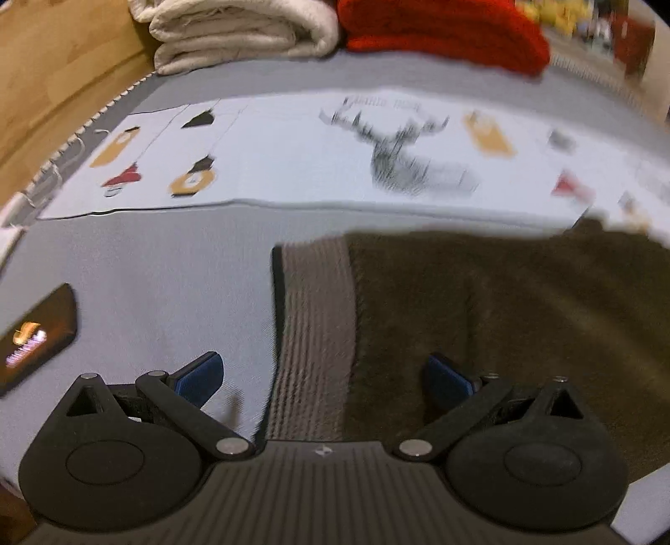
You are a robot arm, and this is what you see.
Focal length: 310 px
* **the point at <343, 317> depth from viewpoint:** 6.2 inches
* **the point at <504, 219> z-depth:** 10.9 inches
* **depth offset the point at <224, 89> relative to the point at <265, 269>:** 10.8 inches
